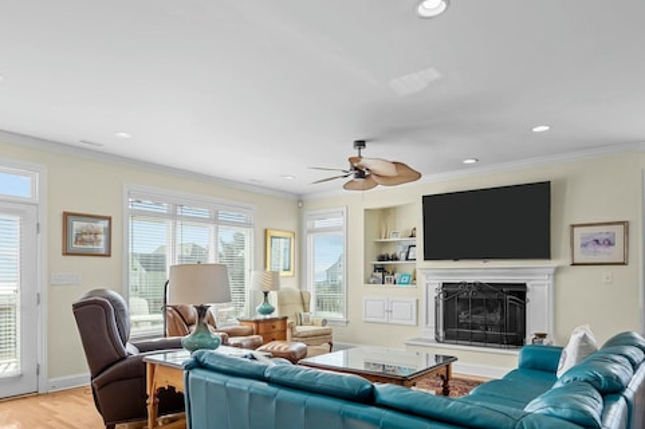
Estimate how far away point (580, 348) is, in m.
2.850
